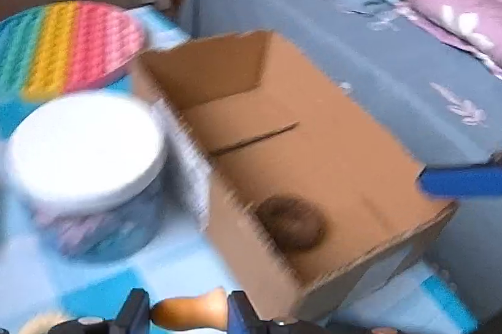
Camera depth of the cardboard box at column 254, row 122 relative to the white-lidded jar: farther.
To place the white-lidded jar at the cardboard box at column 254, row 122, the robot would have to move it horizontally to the right in the image.
